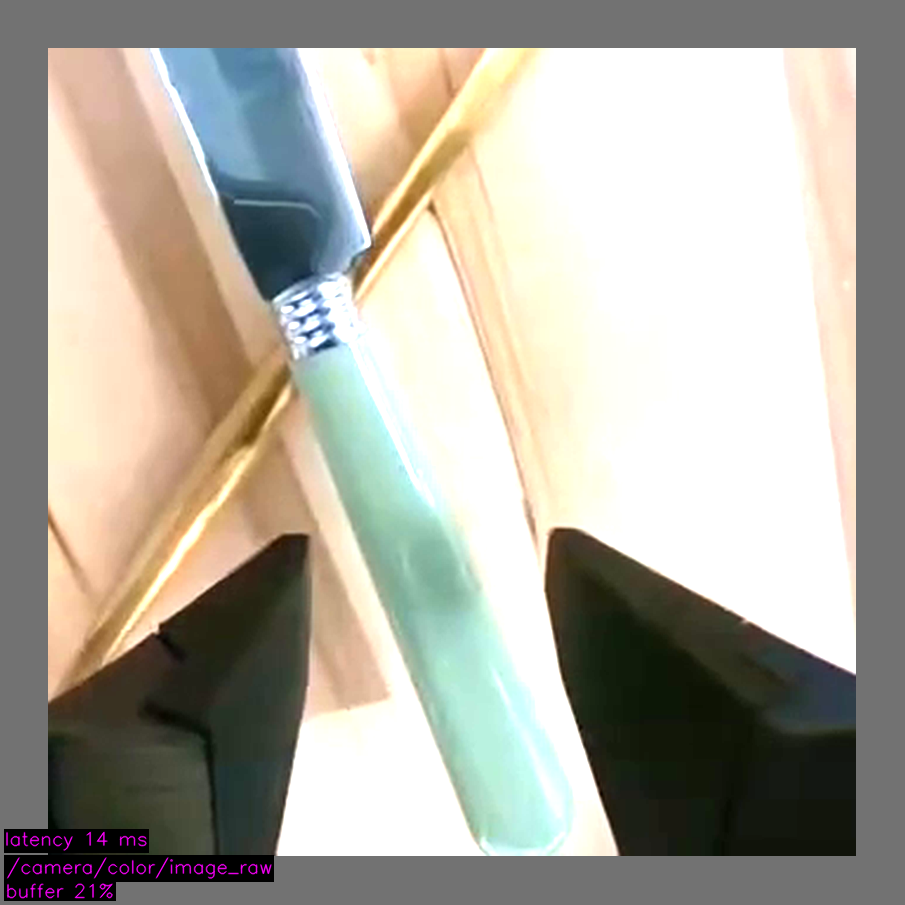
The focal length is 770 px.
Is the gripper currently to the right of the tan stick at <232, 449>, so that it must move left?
Yes
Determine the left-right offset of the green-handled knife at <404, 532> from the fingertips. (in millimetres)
4mm to the left
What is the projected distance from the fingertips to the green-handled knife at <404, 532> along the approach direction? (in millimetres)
6mm
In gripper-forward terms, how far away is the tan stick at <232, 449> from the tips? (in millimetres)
27mm
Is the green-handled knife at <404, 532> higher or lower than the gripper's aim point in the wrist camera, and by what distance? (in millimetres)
2mm up
